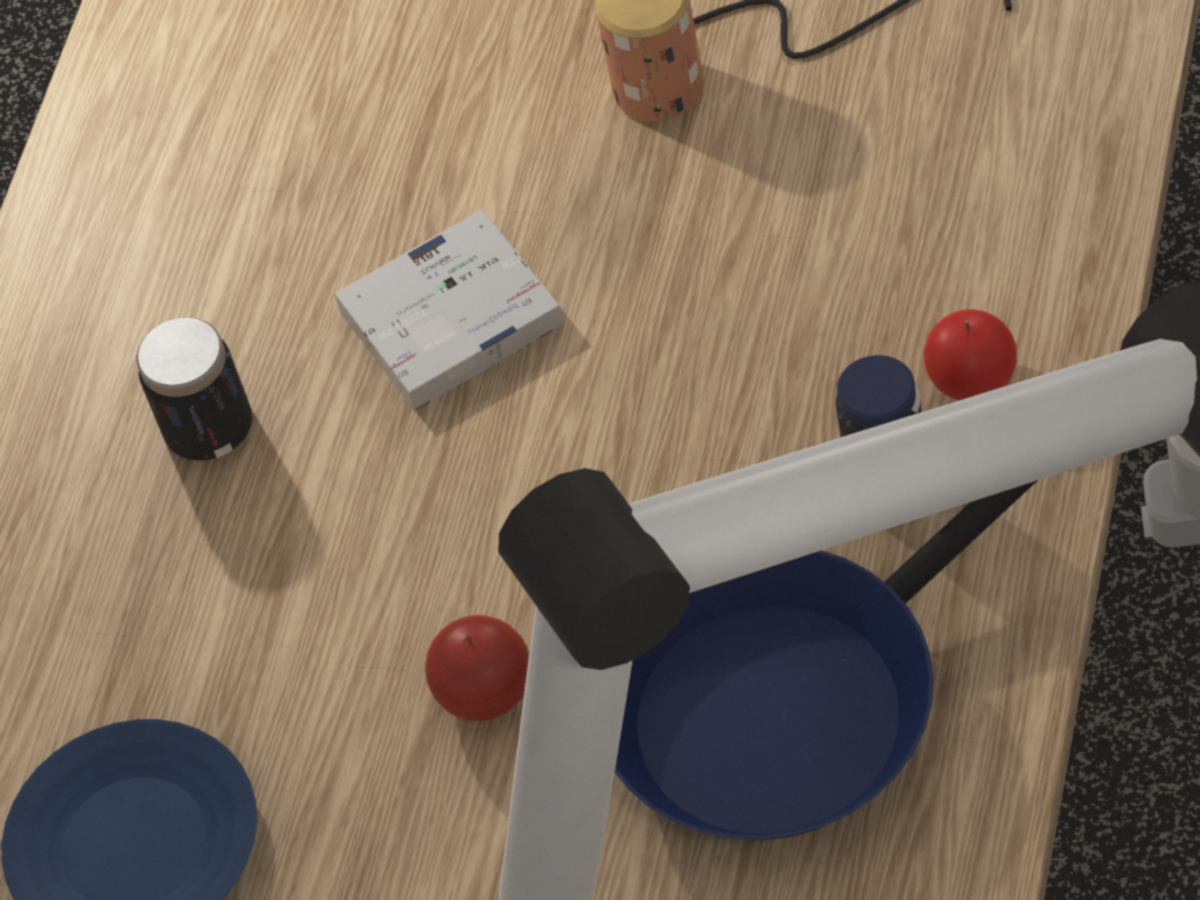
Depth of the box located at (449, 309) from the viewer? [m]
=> ~2.81m
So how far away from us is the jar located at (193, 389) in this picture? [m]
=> ~2.71m
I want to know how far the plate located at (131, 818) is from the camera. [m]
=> ~2.61m
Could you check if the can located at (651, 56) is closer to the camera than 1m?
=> nope
